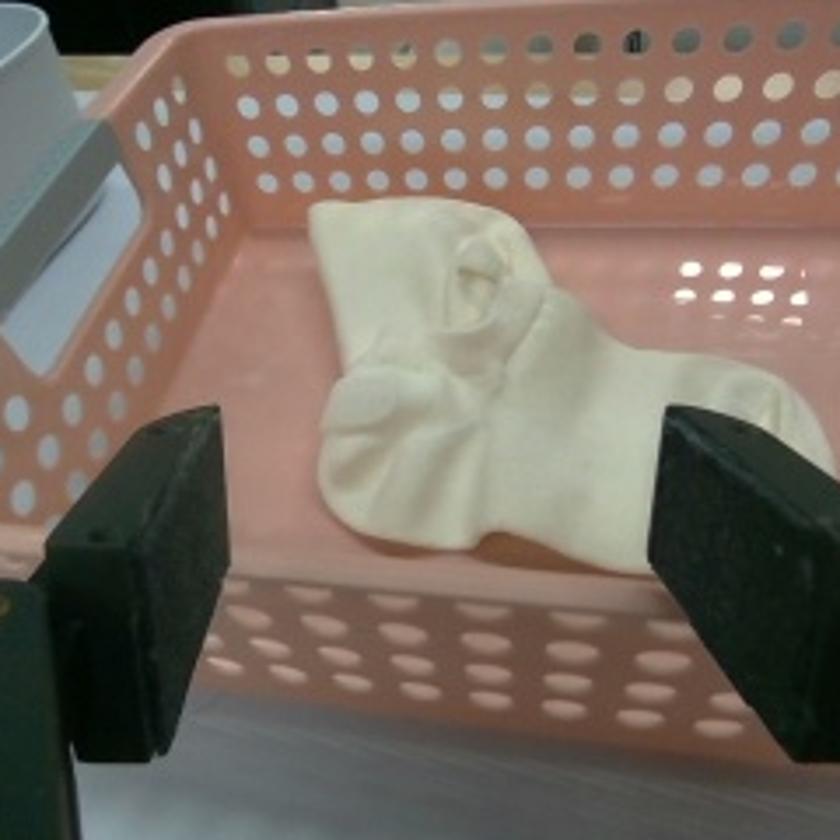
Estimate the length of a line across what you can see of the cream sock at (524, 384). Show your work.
Actual span ≈ 13.5 cm
Opposite edges: (345, 362), (817, 420)
Span in pixels = √((817 − 345)² + (420 − 362)²) = 476 px
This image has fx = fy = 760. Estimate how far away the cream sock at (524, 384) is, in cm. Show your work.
Depth = focal length × actual span / span in pixels = 760 × 13.5 / 476 = 21.6 cm
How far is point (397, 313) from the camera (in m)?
0.240
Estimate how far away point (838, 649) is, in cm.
6.7
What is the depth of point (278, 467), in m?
0.237
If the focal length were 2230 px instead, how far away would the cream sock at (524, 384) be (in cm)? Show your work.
Depth = focal length × actual span / span in pixels = 2230 × 13.5 / 476 = 63.2 cm
